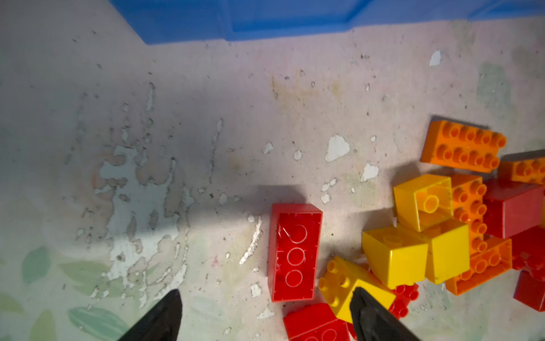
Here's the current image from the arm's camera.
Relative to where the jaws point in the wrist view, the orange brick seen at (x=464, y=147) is 4.3 centimetres up.
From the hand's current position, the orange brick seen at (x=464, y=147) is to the right.
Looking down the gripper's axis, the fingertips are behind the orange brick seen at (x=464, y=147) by 8.6 centimetres.
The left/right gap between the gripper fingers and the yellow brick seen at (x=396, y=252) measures 9.3 centimetres to the right.
